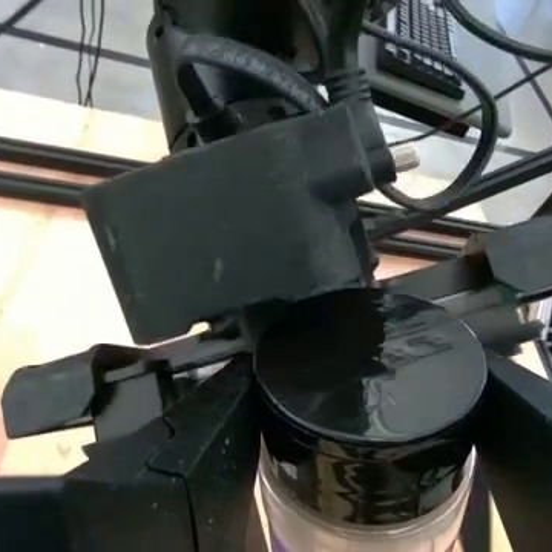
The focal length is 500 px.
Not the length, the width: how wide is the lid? 1.4 inches.
